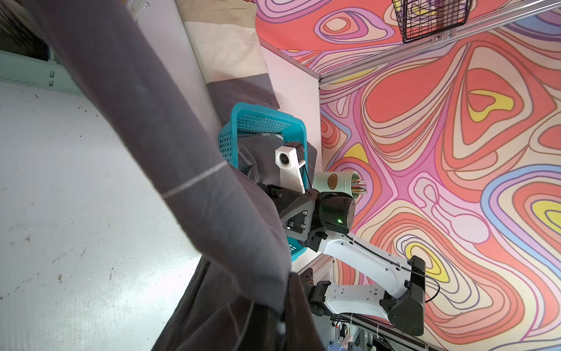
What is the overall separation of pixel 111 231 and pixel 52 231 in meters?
0.062

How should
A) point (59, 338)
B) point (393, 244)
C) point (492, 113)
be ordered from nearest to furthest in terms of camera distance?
point (59, 338) → point (492, 113) → point (393, 244)

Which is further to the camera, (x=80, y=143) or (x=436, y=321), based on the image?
(x=436, y=321)

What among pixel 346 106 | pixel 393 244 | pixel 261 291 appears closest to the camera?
pixel 261 291

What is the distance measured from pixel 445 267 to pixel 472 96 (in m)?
0.531

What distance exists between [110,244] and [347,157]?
2.648ft

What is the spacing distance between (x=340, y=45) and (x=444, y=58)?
338 mm

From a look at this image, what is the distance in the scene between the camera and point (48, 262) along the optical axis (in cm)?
26.5

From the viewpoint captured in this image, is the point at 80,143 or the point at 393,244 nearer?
the point at 80,143

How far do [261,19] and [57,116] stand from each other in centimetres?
48.5

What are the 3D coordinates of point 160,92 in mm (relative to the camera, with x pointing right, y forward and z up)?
(-34, 55, 22)

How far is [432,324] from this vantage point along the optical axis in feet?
2.334

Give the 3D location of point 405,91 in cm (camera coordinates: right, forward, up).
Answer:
(45.8, 71.3, 29.0)

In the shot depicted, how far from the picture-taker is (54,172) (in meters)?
0.268

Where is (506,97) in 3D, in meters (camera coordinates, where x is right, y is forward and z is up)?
(0.652, 0.560, 0.211)

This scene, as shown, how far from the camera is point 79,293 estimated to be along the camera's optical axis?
11.31 inches

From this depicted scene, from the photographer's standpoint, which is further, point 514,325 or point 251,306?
point 514,325

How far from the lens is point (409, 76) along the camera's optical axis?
703 mm

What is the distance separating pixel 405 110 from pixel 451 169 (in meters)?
0.243

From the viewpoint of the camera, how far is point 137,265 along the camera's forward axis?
1.120 feet

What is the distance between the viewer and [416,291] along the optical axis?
382mm

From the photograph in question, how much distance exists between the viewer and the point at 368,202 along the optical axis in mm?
821

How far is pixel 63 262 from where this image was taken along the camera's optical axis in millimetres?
275
